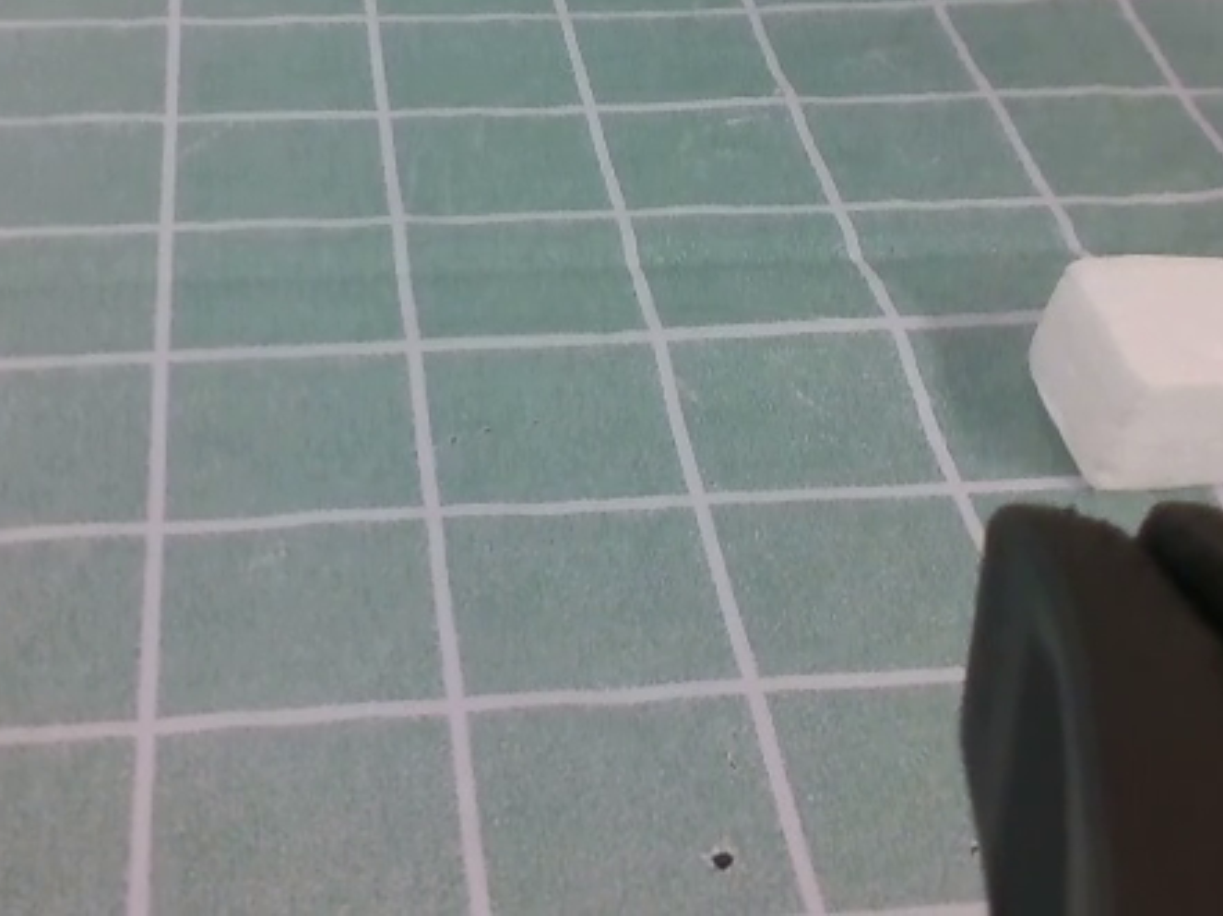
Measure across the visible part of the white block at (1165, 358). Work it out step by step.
True size ~ 4.3 cm
Edges: (1160, 255), (1172, 487)
Size in the image = sqrt((1172 - 1160)**2 + (487 - 255)**2) = 232 px
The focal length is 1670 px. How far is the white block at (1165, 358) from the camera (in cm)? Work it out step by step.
Distance from the camera = focal length * true size / size in the image = 1670 * 4.3 / 232 = 31.0 cm
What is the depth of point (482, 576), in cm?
28.4
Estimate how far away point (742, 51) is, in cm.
40.2
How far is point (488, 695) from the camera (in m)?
0.267
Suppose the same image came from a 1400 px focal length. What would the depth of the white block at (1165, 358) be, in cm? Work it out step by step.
Distance from the camera = focal length * true size / size in the image = 1400 * 4.3 / 232 = 25.9 cm
